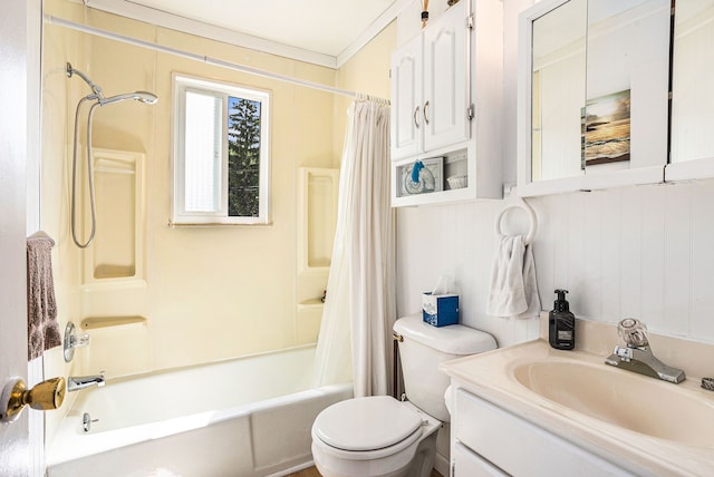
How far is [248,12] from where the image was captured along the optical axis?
2.22 meters

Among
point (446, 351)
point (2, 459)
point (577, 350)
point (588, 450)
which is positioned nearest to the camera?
point (2, 459)

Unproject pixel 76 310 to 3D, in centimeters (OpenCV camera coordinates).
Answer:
(-153, 39, 193)

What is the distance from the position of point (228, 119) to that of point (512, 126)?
1951 mm

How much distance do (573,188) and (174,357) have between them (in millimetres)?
2388

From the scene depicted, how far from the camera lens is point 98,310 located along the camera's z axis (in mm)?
2098

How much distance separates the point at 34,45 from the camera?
1279 millimetres

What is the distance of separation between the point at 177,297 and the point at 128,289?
0.28 m

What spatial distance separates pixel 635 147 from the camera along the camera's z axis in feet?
3.11

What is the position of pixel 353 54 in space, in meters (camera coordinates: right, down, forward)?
(-0.03, -1.35, 2.58)

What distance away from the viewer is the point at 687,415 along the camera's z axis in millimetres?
840

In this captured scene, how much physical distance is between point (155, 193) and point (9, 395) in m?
1.98

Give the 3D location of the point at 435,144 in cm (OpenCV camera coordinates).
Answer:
(34, -41, 155)

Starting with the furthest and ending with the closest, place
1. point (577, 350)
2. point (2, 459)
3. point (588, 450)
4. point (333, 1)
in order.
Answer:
point (333, 1)
point (577, 350)
point (588, 450)
point (2, 459)

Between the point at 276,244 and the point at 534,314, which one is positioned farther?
the point at 276,244

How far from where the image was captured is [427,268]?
190cm

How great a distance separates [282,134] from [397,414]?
2.03m

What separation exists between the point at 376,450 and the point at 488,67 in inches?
59.8

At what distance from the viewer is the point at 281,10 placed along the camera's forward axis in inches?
86.4

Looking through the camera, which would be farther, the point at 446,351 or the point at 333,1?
the point at 333,1

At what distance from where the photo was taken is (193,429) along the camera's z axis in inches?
60.6

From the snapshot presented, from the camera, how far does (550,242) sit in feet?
4.31

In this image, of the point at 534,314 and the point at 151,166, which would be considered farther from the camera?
the point at 151,166
